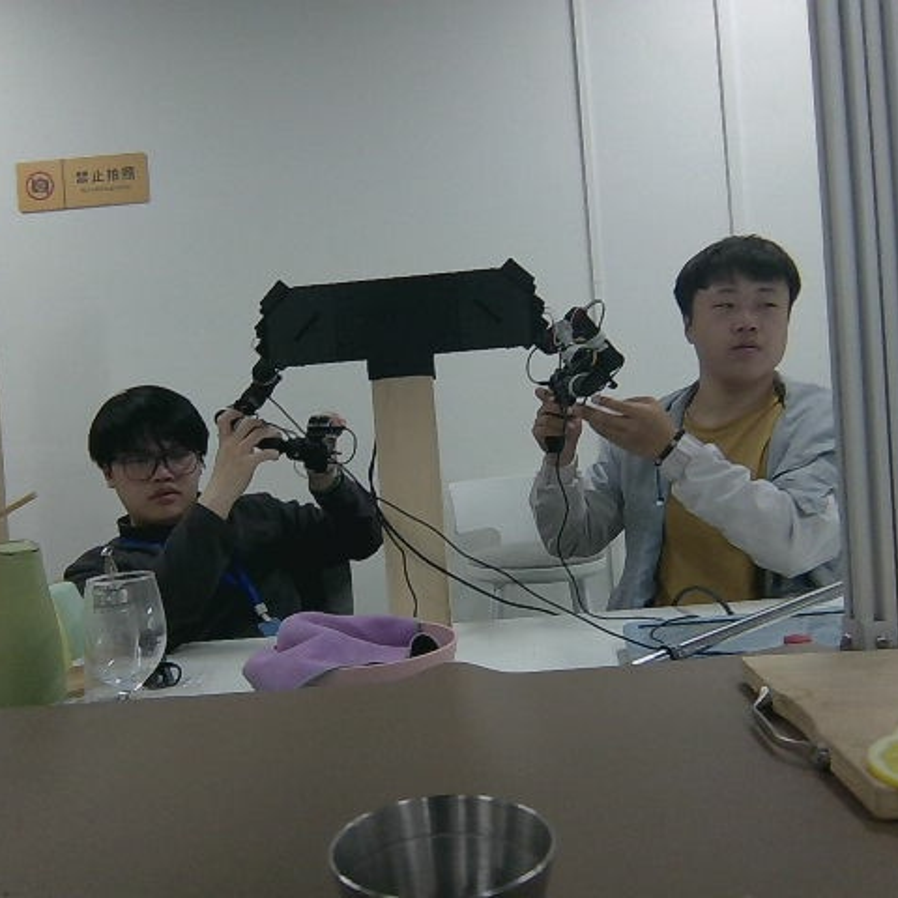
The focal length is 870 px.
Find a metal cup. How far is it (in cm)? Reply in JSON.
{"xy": [470, 846], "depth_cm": 38.4}
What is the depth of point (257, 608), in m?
1.51
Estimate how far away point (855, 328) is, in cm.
66.5
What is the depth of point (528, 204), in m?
2.61
